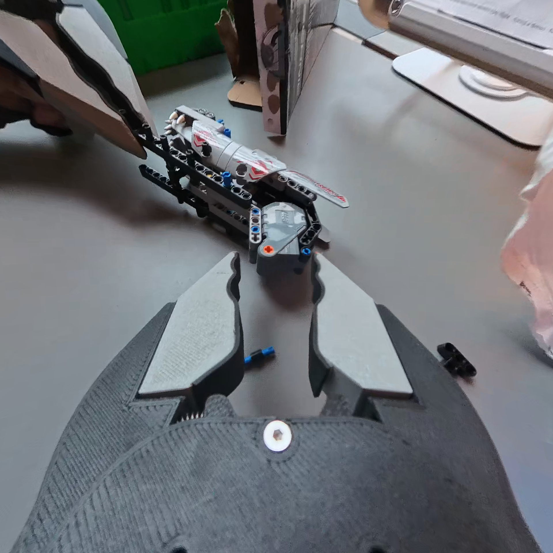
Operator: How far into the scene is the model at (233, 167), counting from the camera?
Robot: Around 161 millimetres.
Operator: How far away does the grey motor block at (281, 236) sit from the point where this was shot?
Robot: 145 millimetres from the camera.
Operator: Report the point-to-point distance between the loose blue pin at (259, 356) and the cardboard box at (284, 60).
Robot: It comes to 248 millimetres.
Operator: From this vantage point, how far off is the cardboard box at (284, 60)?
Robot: Approximately 204 millimetres.
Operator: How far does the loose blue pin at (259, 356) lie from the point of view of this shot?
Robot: Around 152 millimetres.
